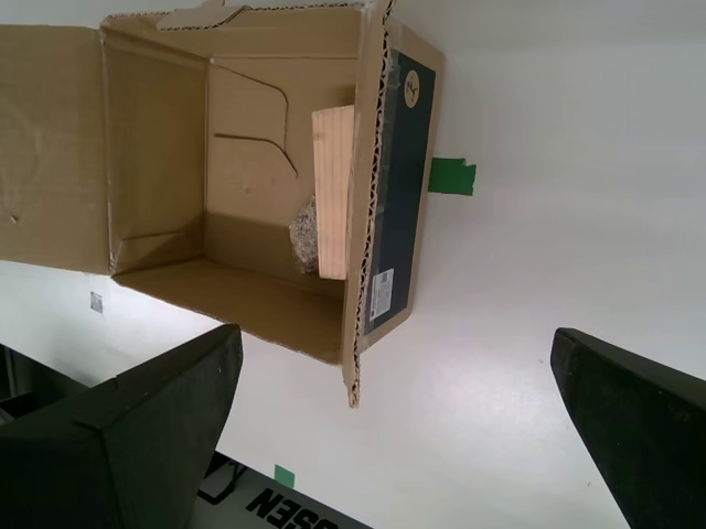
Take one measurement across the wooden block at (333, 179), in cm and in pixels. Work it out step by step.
True span ≈ 12.3 cm
Edge pixels: (333, 108), (333, 278)
Span in the image = 278 − 108 = 170 px
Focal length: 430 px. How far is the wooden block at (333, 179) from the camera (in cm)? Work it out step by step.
Distance from the camera = focal length × true span ÷ span in the image = 430 × 12.3 ÷ 170 = 31.1 cm
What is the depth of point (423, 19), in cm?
30.3
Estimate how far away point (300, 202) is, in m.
0.374
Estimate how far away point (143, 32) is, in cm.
32.1
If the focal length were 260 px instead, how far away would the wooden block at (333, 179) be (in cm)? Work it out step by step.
Distance from the camera = focal length × true span ÷ span in the image = 260 × 12.3 ÷ 170 = 18.8 cm
